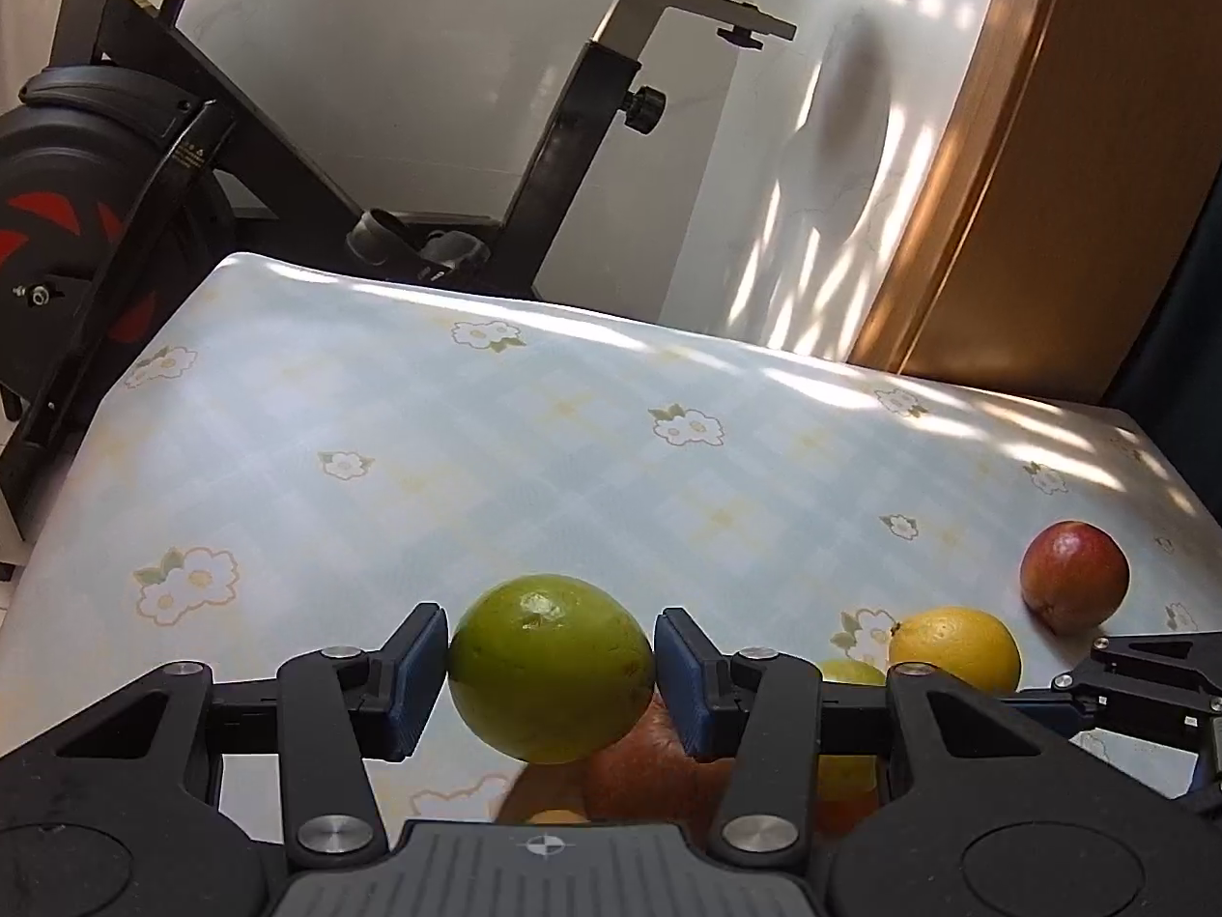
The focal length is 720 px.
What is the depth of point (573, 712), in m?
0.138
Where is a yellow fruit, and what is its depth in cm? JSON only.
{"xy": [971, 644], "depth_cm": 24.9}
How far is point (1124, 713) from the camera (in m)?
0.169
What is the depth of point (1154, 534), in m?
0.431
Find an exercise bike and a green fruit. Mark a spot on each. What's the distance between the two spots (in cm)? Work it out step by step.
Exercise bike: at (85, 213), depth ≈ 68.9 cm
Green fruit: at (552, 671), depth ≈ 13.7 cm
Difference in the image plane ≈ 63.3 cm
Depth difference = 68.9 - 13.7 = 55.2 cm
Total distance = √(difference in the image plane² + depth difference²) = √(63.3² + 55.2²) = 84.0 cm
